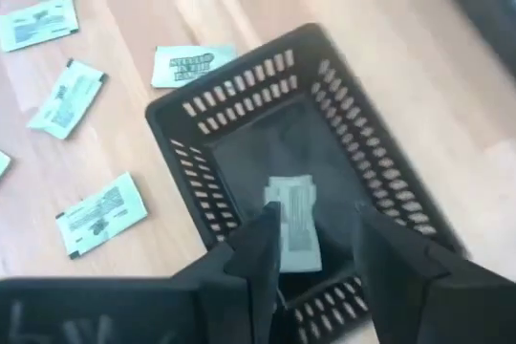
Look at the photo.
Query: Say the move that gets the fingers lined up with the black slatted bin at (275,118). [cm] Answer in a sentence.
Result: The offset is 1.7 centimeters left and 1.4 centimeters up.
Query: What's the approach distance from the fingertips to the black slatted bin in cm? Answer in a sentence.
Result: It's 12.6 centimeters.
